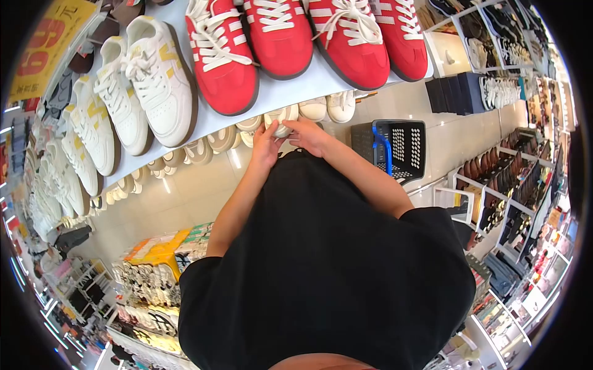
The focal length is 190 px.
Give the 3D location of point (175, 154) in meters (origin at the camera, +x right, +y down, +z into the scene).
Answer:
(-0.383, -0.066, 0.547)

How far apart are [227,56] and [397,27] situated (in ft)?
0.785

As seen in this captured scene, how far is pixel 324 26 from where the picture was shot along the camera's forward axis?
0.601 ft

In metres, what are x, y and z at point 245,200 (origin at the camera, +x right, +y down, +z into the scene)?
(-0.115, 0.065, 0.466)

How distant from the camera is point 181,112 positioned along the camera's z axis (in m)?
0.226

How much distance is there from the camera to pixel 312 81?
0.257 meters

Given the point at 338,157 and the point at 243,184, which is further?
the point at 243,184

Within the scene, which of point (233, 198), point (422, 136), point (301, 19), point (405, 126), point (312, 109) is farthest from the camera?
point (405, 126)

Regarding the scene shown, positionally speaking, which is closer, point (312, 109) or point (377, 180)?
point (377, 180)

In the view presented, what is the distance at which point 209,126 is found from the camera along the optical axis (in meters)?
0.267

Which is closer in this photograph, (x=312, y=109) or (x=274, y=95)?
(x=274, y=95)

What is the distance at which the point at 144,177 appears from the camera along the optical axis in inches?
23.18

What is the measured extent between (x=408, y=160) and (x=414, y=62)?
116.3 centimetres

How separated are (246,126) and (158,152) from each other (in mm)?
305

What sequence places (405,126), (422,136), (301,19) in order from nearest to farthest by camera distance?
(301,19) → (422,136) → (405,126)

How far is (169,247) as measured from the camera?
4.346 ft

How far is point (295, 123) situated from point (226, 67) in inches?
11.20

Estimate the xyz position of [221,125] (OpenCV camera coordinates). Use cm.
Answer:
(-10.5, -7.4, 26.8)

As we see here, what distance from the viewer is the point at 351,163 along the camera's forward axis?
41.2 centimetres

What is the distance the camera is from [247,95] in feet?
0.739

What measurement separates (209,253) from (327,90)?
446 millimetres

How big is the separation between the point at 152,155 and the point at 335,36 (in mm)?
346

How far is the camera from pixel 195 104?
0.822 feet
